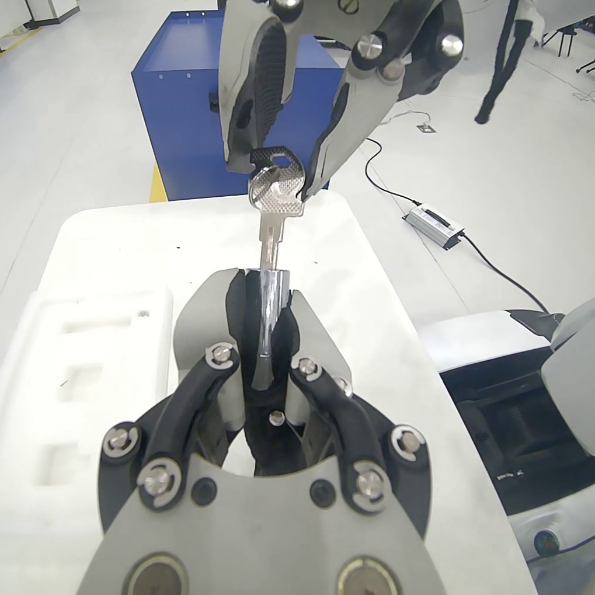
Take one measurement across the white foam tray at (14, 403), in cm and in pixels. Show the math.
True size ≈ 28.7 cm
Edge pixels: (29, 536), (111, 295)
Size in the image = √((111 − 29)² + (536 − 295)²) = 255 px
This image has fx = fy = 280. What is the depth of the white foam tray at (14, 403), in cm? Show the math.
Distance = focal length × true size / size in the image = 280 × 28.7 / 255 = 31.5 cm
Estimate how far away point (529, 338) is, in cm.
70.5
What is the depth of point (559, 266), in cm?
138.1
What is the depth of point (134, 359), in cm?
35.6
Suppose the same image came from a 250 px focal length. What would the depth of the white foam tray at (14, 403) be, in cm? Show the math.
Distance = focal length × true size / size in the image = 250 × 28.7 / 255 = 28.1 cm
